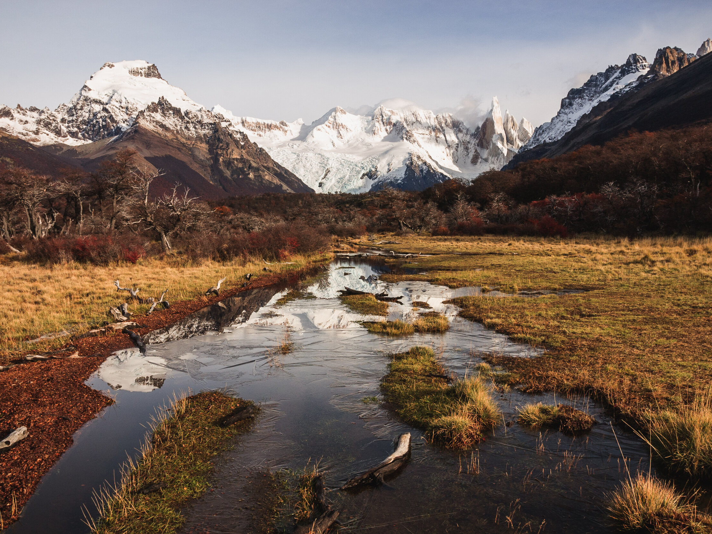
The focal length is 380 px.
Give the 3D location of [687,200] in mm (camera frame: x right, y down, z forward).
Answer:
(36669, -7340, 42410)

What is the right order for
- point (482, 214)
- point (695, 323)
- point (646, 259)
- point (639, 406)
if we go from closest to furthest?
1. point (639, 406)
2. point (695, 323)
3. point (646, 259)
4. point (482, 214)

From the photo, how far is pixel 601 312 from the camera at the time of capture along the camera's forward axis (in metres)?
14.4

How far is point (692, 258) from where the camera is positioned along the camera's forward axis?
25.0 meters

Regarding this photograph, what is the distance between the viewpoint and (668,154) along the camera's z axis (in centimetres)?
5730

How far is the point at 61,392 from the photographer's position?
8974 millimetres

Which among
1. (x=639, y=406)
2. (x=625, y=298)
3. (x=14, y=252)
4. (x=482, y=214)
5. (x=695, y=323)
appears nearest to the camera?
(x=639, y=406)

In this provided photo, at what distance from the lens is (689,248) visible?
95.3 ft

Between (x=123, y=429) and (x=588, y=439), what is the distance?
28.8 ft

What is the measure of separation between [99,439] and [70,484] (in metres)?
1.35

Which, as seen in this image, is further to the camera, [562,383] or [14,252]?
[14,252]

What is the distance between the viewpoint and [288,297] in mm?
21866

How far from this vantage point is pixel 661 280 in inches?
765

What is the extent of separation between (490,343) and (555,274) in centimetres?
1515

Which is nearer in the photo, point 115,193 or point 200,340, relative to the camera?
point 200,340

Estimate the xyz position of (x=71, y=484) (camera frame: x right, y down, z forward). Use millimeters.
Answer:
(-4442, 3398, 5887)

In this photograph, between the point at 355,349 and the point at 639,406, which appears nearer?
the point at 639,406

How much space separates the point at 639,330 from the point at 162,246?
127 feet

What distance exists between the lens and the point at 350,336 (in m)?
13.9

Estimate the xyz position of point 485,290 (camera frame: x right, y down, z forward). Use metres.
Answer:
(7.06, 1.28, 20.88)

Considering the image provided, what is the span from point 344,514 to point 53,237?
4451 centimetres

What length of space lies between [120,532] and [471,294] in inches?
702

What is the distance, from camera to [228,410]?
8.24 m
